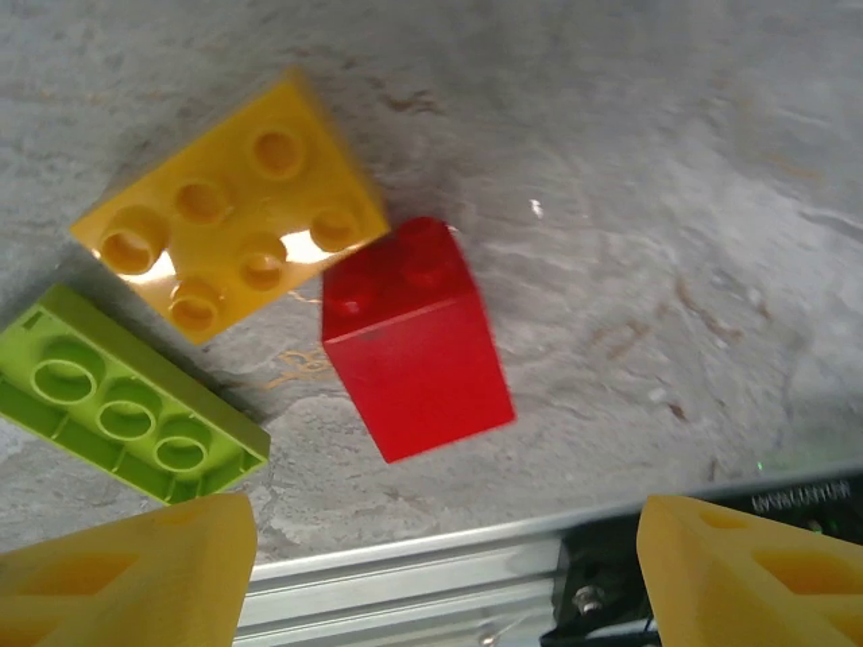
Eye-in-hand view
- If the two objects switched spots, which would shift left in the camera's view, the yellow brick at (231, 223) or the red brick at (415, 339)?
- The red brick.
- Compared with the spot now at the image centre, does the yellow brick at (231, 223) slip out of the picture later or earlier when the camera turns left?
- Later.
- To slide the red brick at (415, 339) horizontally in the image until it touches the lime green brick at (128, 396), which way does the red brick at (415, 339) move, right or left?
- Left.
